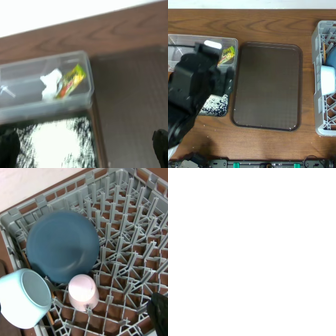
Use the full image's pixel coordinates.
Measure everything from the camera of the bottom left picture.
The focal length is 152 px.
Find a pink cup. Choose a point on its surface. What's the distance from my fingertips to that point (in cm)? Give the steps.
Where the fingertips would meet: pixel (71, 306), depth ~ 9.5 cm
Pink cup: pixel (82, 291), depth ~ 30.6 cm
Forward = object depth - fingertip depth = 30.6 - 9.5 = 21.1 cm
Right of the fingertips ~ 2.2 cm
Down from the fingertips ~ 4.7 cm
Straight-line distance = sqrt(forward**2 + right**2 + down**2) = sqrt(21.1**2 + 2.2**2 + 4.7**2) = 21.7 cm
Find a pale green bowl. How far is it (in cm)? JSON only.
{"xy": [24, 298], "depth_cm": 25.9}
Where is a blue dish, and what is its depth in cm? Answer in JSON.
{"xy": [61, 244], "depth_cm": 36.1}
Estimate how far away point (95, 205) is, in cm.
54.7
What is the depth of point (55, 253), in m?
0.362
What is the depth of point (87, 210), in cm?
51.0
